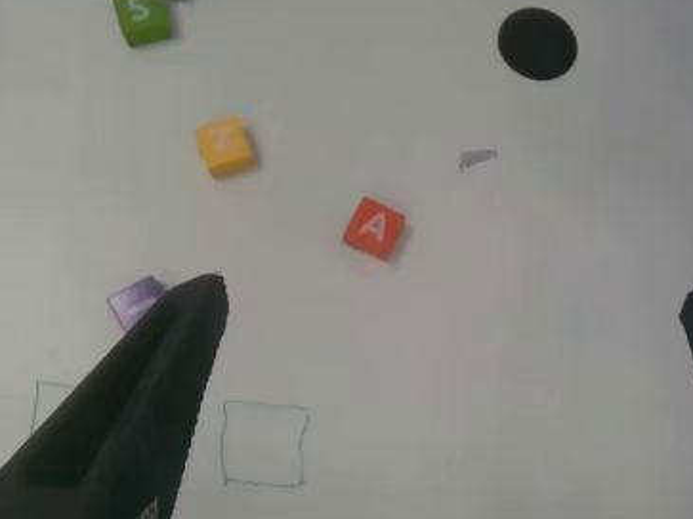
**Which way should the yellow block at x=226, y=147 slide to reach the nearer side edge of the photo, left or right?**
Left

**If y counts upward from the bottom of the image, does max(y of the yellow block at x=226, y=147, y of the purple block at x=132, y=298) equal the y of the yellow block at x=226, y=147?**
Yes

